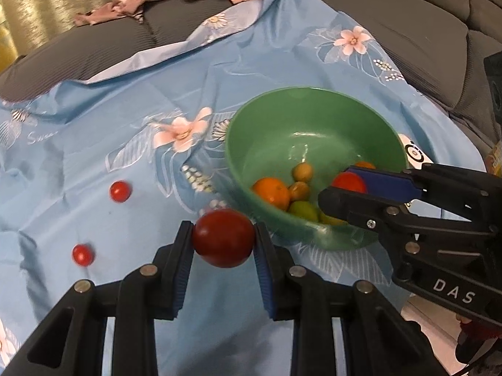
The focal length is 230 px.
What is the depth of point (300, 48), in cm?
54.9
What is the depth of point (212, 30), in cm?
51.7
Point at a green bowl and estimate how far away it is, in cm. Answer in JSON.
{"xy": [289, 126], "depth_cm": 30.1}
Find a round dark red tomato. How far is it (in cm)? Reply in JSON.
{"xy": [222, 233], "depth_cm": 10.2}
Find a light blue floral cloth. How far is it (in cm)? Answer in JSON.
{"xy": [45, 159], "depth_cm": 32.2}
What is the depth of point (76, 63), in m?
0.415
